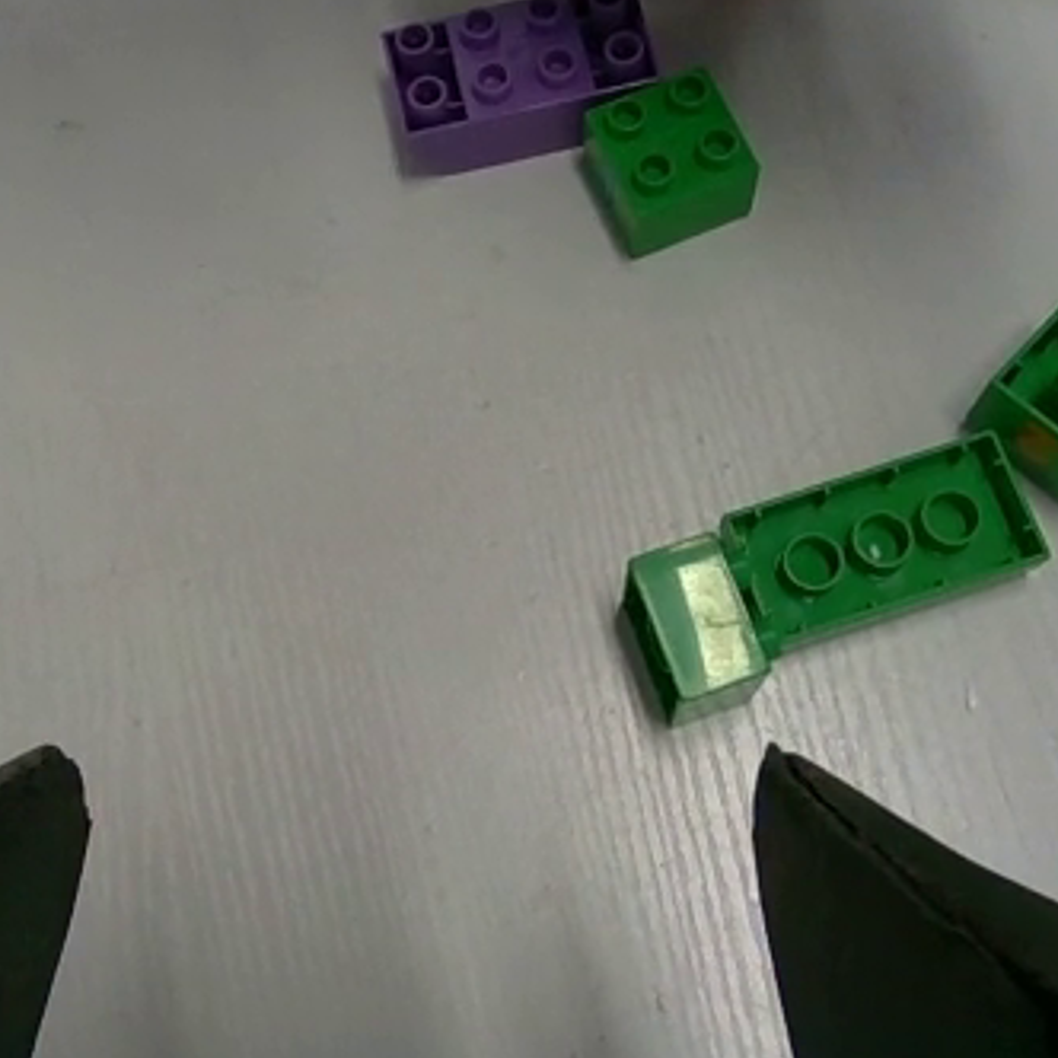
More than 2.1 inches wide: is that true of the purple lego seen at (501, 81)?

no

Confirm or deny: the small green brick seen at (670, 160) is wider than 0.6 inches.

yes

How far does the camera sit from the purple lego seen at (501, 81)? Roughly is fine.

12 inches

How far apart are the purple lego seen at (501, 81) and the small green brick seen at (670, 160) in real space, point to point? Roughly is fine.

2 inches

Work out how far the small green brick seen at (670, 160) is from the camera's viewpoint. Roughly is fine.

11 inches

